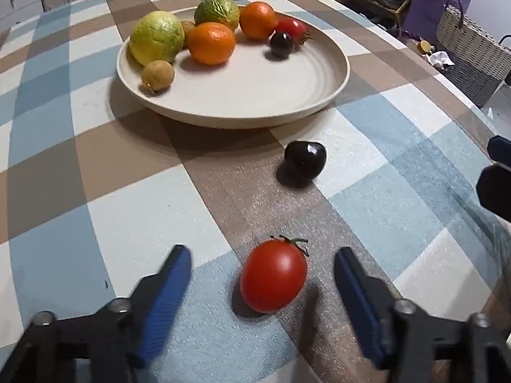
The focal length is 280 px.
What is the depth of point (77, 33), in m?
0.274
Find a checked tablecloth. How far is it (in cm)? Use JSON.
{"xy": [42, 174], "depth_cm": 15.0}
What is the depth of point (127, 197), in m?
0.151
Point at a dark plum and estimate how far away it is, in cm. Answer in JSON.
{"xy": [306, 163], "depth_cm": 16.0}
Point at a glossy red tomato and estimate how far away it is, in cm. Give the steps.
Position in the image: (274, 276)
Endpoints: (241, 270), (306, 280)
Size in the image = √((306 - 241)² + (280 - 270)²) = 66 px
Real size ≈ 2.9 cm
Depth = focal length × real size / size in the image = 280 × 2.9 / 66 = 12.3 cm
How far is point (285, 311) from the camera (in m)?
0.126
